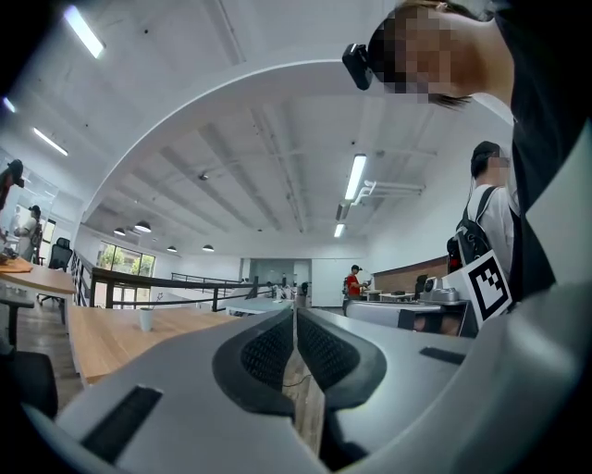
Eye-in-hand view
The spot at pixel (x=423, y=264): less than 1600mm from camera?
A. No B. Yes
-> A
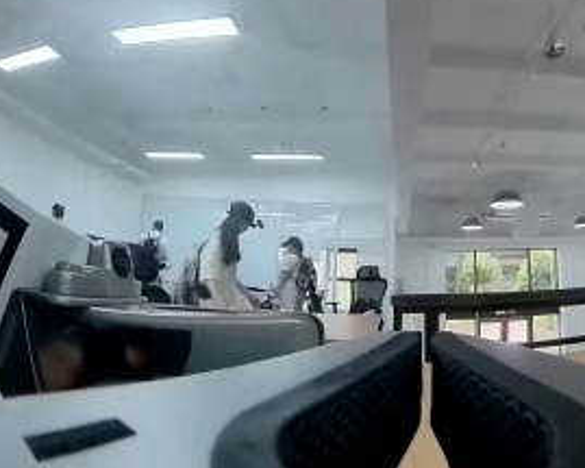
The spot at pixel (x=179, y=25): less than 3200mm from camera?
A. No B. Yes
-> B
